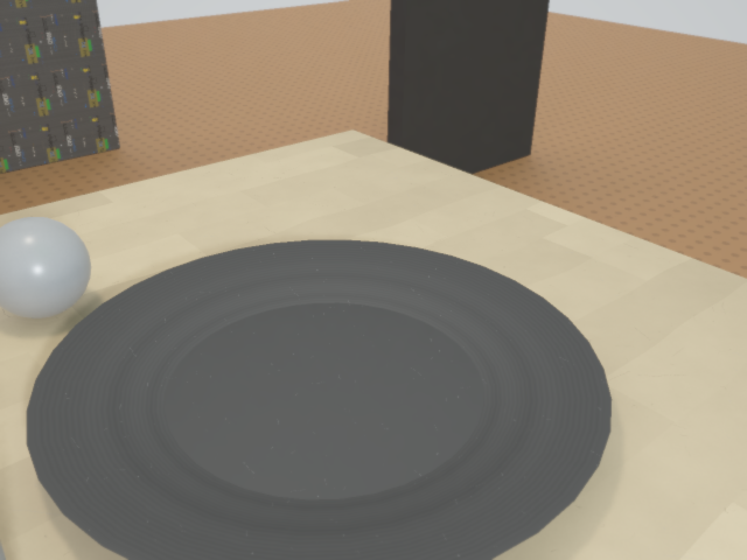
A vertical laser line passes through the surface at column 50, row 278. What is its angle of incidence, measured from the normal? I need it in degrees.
79°
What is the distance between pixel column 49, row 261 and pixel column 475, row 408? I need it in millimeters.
234mm
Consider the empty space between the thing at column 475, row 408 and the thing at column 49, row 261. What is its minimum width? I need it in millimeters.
19mm
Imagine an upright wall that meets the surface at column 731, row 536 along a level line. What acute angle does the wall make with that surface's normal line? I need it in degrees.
0°
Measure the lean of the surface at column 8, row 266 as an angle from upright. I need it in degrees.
28°
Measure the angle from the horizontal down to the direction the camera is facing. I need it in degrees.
29°
